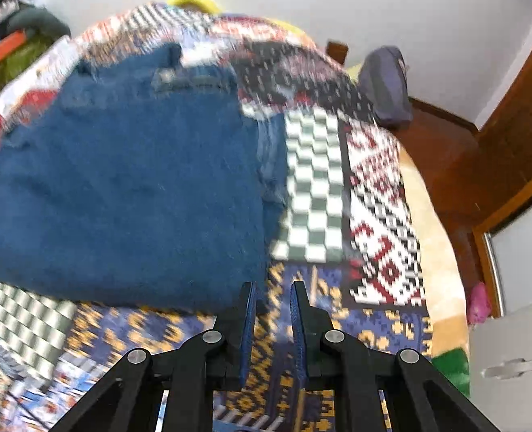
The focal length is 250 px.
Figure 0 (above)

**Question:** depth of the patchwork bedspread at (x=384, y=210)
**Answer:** Measured from the camera, the patchwork bedspread at (x=384, y=210) is 20.9 centimetres away.

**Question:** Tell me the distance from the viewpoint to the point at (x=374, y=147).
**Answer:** The distance between the lens and the point at (x=374, y=147) is 24.7 centimetres.

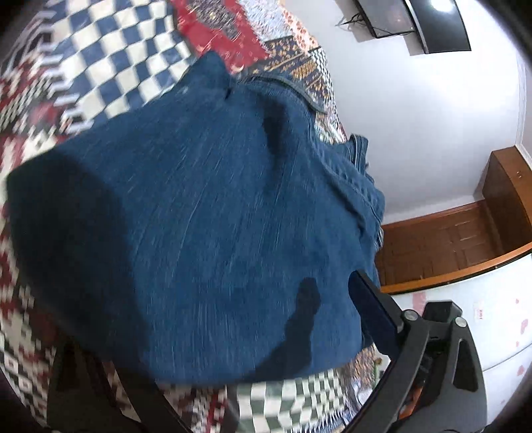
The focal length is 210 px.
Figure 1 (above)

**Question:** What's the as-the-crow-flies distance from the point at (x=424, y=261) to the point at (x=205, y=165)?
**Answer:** The straight-line distance between the point at (x=424, y=261) and the point at (x=205, y=165) is 227.6 centimetres.

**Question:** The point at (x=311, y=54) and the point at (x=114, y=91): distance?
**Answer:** Going straight from the point at (x=311, y=54) to the point at (x=114, y=91) covers 48.9 centimetres.

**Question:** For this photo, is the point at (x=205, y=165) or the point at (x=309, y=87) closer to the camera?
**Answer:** Of the point at (x=309, y=87) and the point at (x=205, y=165), the one nearer the lens is the point at (x=205, y=165).

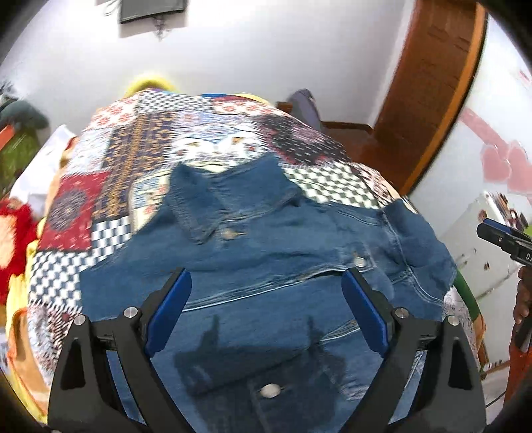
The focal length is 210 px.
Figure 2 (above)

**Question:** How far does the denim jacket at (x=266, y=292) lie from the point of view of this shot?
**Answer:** Seen from the camera, the denim jacket at (x=266, y=292) lies at a depth of 23.3 centimetres.

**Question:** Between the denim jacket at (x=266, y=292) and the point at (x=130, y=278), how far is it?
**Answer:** The denim jacket at (x=266, y=292) lies at a distance from the point at (x=130, y=278) of about 18.2 centimetres.

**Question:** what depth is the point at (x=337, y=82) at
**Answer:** In camera coordinates, the point at (x=337, y=82) has a depth of 146.6 centimetres.

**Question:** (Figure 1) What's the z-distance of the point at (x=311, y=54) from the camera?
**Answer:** Judging by eye, the point at (x=311, y=54) is 38.4 centimetres from the camera.

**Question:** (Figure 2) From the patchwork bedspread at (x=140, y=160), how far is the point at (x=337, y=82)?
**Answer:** The straight-line distance between the patchwork bedspread at (x=140, y=160) and the point at (x=337, y=82) is 176.9 centimetres.

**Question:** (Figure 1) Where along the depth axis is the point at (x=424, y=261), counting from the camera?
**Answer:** The point at (x=424, y=261) has a depth from the camera of 158.6 centimetres.

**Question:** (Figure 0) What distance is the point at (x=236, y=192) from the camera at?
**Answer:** The range from the camera to the point at (x=236, y=192) is 18.5 centimetres.

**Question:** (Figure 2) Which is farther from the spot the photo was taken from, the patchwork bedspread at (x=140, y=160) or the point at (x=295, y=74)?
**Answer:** Of the patchwork bedspread at (x=140, y=160) and the point at (x=295, y=74), the one sitting further away is the point at (x=295, y=74).

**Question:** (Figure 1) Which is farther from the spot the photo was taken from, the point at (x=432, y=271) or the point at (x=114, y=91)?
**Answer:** Of the point at (x=432, y=271) and the point at (x=114, y=91), the one with the larger depth is the point at (x=432, y=271).

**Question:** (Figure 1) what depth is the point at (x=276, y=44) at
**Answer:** From the lens, the point at (x=276, y=44) is about 28.0 centimetres away.

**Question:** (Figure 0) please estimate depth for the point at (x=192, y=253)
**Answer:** The point at (x=192, y=253) is at a depth of 16.1 centimetres.

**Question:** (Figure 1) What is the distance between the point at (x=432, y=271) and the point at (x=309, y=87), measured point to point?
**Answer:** The point at (x=309, y=87) lies at a distance from the point at (x=432, y=271) of about 209.7 centimetres.

